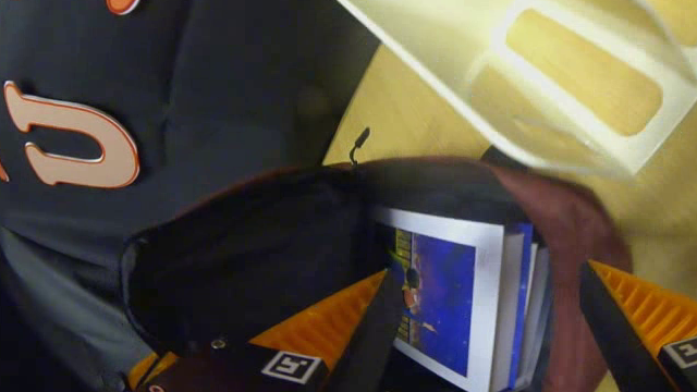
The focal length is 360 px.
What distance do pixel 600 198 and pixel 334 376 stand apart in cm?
21.7

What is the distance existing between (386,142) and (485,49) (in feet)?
0.739

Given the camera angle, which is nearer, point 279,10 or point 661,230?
point 661,230

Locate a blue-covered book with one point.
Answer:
(455, 297)

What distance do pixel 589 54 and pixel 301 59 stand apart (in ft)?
1.391

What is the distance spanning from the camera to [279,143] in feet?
2.008

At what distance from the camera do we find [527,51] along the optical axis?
251 millimetres

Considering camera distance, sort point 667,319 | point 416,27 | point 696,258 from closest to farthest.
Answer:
point 667,319 < point 696,258 < point 416,27

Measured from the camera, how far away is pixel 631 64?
0.166m

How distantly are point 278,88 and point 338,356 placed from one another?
1.695ft

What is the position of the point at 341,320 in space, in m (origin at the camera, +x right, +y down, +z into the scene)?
(-0.006, 0.052, 0.124)

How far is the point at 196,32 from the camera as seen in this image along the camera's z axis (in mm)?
394

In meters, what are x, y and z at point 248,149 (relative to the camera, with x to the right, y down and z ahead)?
(-0.177, -0.081, 0.592)

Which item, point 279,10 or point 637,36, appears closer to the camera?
point 637,36

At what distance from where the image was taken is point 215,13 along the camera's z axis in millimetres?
381

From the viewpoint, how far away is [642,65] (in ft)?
0.520

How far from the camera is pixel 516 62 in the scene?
26.4 centimetres

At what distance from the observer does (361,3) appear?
0.727ft
